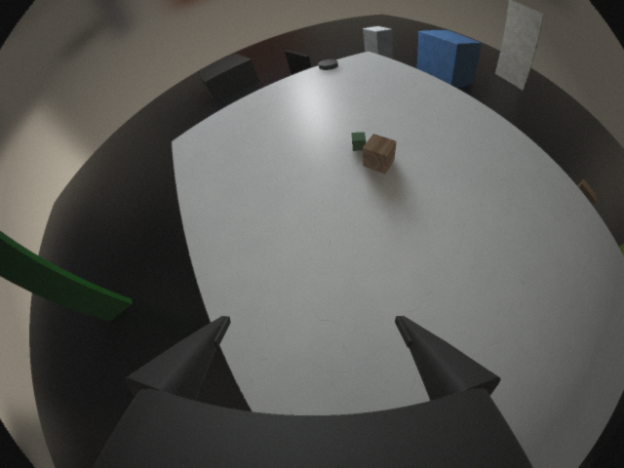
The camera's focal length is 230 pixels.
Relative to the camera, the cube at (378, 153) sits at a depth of twenty-seven centimetres.
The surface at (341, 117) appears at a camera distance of thirty-seven centimetres.
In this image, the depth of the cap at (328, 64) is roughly forty-nine centimetres.
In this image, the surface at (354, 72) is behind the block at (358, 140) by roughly sixteen centimetres.
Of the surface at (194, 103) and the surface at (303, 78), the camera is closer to the surface at (303, 78).
